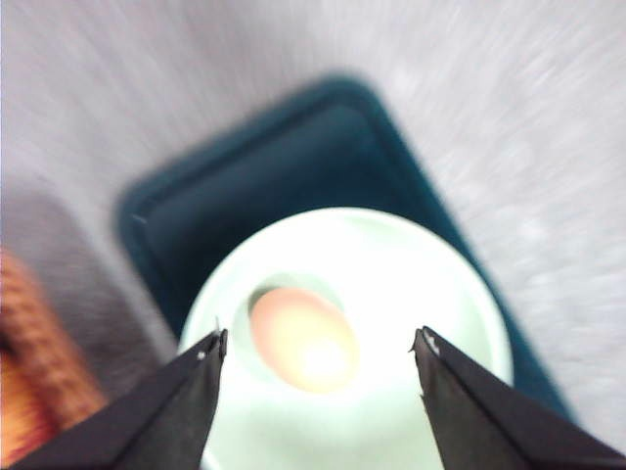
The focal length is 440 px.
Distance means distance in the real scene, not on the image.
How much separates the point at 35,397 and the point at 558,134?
12.01 inches

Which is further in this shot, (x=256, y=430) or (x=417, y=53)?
(x=417, y=53)

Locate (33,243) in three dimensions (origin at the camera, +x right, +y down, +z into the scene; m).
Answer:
(-0.163, 0.005, 0.250)

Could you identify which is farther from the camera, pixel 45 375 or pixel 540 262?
pixel 540 262

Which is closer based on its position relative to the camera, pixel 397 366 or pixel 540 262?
pixel 397 366

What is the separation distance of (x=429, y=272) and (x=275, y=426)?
113 millimetres

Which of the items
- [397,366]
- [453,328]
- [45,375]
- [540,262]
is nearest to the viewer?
[45,375]

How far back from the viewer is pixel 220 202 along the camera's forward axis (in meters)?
0.251

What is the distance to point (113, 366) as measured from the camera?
0.244m

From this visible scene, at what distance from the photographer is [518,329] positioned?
248 millimetres

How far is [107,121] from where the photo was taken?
0.257m

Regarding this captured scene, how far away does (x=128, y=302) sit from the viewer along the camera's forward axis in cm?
24.8

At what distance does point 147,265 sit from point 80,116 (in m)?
0.096

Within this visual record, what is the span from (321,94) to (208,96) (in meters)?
0.066

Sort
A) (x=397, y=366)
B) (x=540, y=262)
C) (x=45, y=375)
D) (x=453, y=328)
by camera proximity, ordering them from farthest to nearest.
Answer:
(x=540, y=262) > (x=397, y=366) > (x=453, y=328) > (x=45, y=375)

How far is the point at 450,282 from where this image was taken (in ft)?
0.665

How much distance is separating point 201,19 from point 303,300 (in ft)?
0.577

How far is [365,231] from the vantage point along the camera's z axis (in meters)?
0.204

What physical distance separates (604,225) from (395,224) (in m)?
0.147

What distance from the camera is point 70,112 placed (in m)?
0.257

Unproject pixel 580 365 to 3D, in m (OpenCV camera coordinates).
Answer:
(0.144, 0.074, 0.252)

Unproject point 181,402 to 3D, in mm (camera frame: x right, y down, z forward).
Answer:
(-30, 35, 94)

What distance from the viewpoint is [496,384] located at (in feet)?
0.312
